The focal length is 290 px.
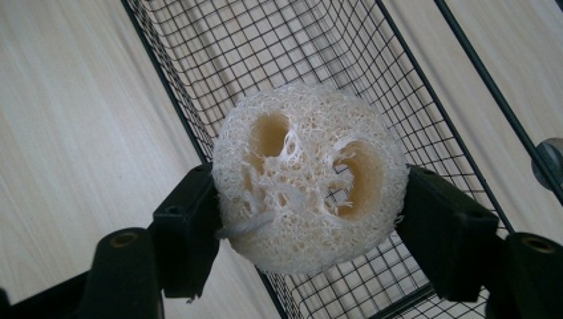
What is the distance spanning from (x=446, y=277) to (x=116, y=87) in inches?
10.99

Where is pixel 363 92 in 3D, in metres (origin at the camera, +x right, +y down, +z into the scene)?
(0.073, -0.060, 0.258)

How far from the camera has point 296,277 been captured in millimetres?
243

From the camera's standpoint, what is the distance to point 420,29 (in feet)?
0.863

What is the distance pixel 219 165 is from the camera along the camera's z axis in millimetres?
78

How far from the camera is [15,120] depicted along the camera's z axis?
0.825 feet

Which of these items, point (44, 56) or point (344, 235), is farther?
point (44, 56)

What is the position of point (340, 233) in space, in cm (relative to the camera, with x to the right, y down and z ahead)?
(1.5, 1.9, 7.3)

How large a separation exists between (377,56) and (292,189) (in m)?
0.227

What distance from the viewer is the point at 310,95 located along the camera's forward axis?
0.077 meters

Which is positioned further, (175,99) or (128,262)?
(175,99)

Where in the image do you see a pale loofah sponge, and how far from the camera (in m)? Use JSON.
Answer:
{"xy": [308, 177], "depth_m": 0.074}

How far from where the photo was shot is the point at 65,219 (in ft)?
0.801

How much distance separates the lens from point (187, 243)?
67 mm

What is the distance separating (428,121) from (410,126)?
0.017 meters

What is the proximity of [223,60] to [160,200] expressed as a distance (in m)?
0.135

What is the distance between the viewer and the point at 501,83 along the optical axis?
0.854ft

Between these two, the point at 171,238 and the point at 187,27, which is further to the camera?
the point at 187,27
